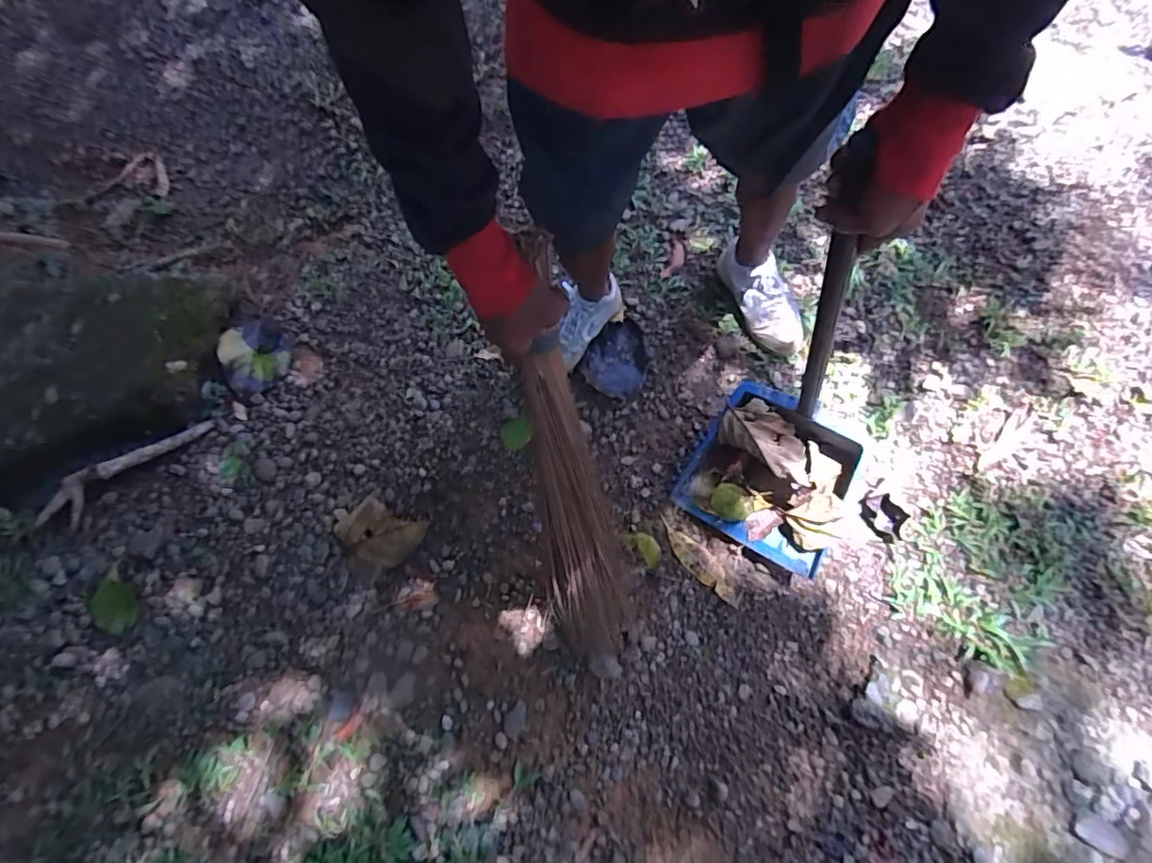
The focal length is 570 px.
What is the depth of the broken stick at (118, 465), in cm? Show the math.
Edge pixels: (70, 526), (215, 420)
Real span: about 31.9 cm
Span in the image = sqrt((215 - 70)^2 + (526 - 420)^2) = 180 px
Depth = focal length * real span / span in the image = 570 * 31.9 / 180 = 101.0 cm
